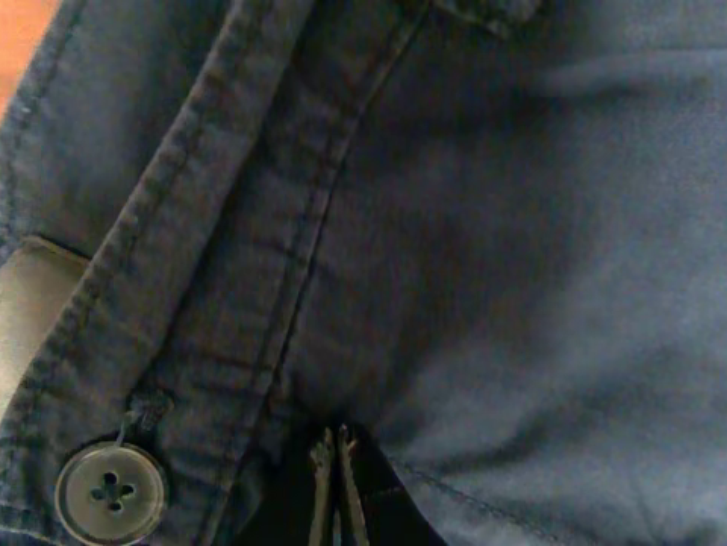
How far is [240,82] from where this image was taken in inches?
3.59

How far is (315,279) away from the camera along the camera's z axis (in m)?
0.10

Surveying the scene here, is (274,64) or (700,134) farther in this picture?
(700,134)

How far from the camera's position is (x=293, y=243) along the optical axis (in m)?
0.10

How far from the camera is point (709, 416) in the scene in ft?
0.42

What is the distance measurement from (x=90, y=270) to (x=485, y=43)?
3.57 inches

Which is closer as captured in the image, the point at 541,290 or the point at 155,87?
the point at 155,87

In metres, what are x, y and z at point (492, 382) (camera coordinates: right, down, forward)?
(0.029, 0.024, 0.111)

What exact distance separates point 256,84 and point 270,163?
0.049 ft

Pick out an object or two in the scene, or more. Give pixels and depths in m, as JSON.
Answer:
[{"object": "waistband", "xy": [226, 228], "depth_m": 0.098}]

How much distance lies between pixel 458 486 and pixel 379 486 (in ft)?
0.18

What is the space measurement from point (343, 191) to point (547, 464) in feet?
0.26

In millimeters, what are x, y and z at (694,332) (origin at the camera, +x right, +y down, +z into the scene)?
(80, 14, 123)

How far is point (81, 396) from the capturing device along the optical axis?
92mm

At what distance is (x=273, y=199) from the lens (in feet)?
0.32

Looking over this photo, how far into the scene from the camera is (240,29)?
3.44 inches

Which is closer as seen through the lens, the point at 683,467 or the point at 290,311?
the point at 290,311

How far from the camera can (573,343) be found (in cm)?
11.5
